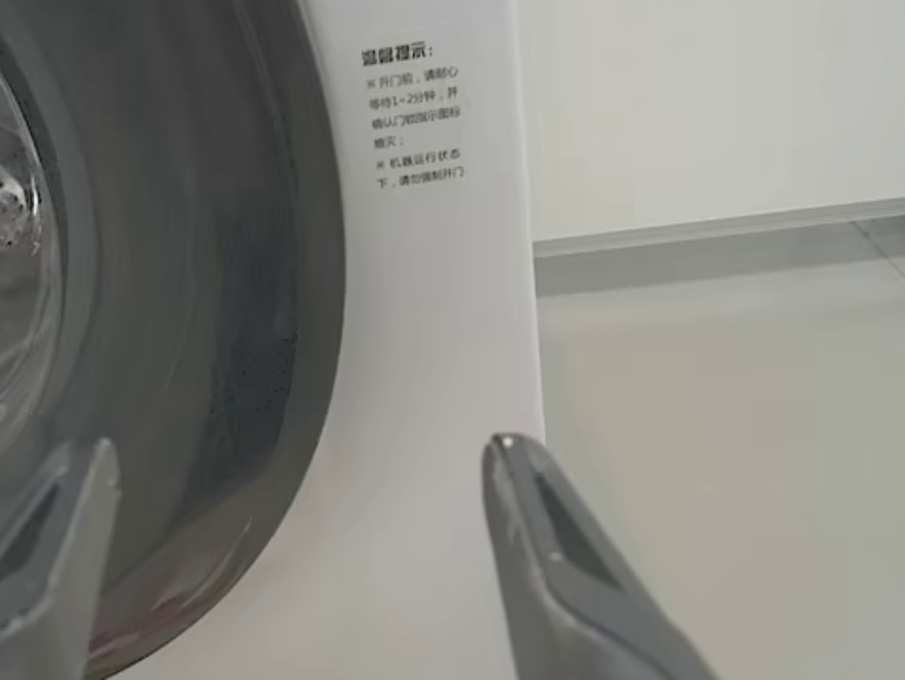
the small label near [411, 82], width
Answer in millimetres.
28 mm
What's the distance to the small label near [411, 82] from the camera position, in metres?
0.279 m
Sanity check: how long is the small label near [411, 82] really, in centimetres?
4.3 cm
